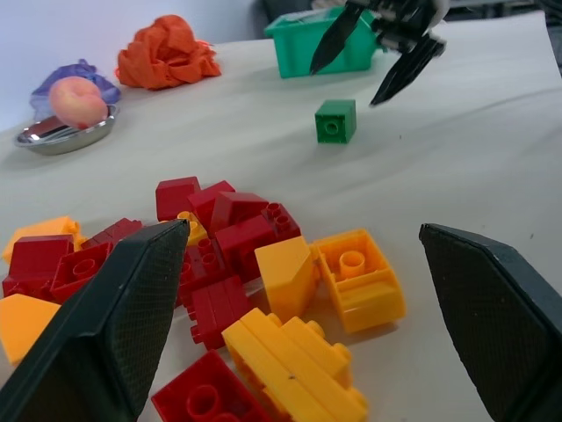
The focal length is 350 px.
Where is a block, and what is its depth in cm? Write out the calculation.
Location: (336, 120)
Edges: (335, 99), (335, 142)
Size in the image = 142 − 99 = 43 px
Real size ≈ 4.5 cm
Distance = focal length × real size / size in the image = 350 × 4.5 / 43 = 36.6 cm
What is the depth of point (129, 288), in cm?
6.4
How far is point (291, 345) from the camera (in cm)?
14.1
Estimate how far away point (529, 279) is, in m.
0.067
